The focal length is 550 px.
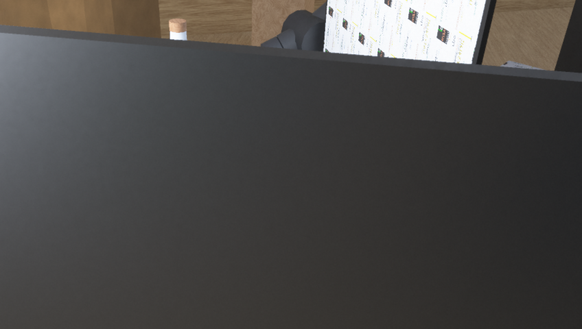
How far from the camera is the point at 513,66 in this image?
3.778 feet

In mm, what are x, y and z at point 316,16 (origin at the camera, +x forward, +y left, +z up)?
(1276, -58, 344)

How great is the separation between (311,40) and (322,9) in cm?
9.2

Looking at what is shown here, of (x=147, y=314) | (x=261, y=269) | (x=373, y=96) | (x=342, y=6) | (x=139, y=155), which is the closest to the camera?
(x=373, y=96)

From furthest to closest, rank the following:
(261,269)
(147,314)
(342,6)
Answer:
(342,6)
(147,314)
(261,269)

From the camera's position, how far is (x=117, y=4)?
1341 millimetres

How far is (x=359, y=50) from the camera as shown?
40.19 inches

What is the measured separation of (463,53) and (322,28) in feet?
1.96

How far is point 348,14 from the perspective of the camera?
1.06 m

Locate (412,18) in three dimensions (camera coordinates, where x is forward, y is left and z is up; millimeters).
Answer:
(809, -179, 215)

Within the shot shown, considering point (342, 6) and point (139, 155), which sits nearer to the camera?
point (139, 155)

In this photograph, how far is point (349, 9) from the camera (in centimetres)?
105.5

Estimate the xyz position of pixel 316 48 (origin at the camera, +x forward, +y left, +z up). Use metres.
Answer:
(1.258, -0.057, 0.265)

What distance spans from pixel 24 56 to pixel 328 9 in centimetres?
81.5

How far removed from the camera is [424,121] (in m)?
0.45

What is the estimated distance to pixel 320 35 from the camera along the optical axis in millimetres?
1248

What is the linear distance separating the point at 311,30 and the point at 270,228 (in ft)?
2.63

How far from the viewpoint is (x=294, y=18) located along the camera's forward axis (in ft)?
4.22

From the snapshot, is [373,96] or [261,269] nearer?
[373,96]

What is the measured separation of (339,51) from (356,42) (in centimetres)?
9.9

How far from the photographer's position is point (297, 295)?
1.821 ft

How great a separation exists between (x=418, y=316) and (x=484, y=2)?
1.187 feet

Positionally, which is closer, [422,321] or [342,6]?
[422,321]
